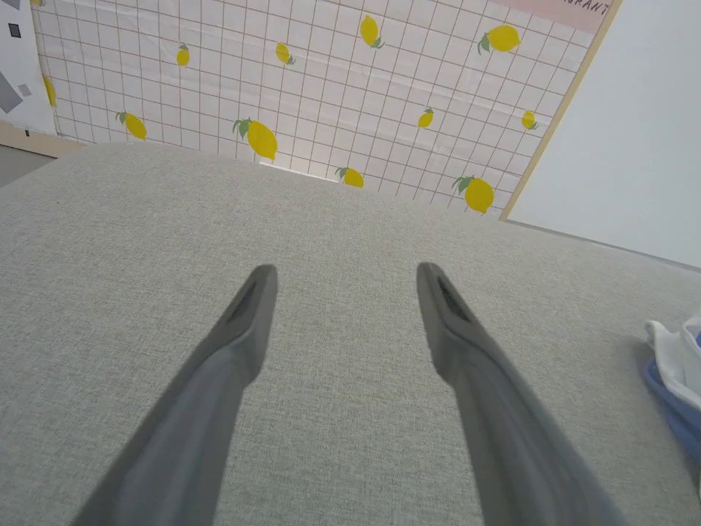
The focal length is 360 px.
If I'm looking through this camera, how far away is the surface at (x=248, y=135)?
906 mm
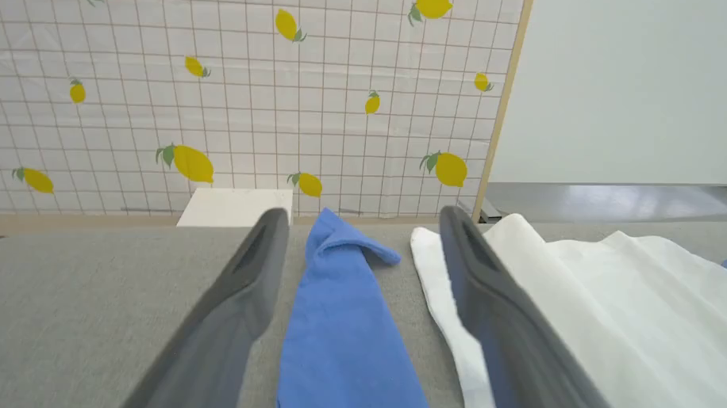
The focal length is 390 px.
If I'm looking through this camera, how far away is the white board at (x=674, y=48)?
1026 mm
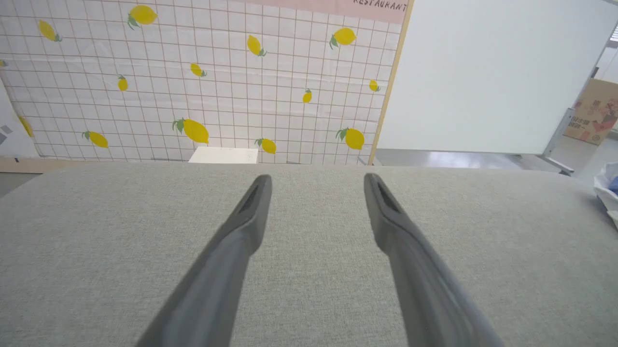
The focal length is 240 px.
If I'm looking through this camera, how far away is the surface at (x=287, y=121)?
867 mm
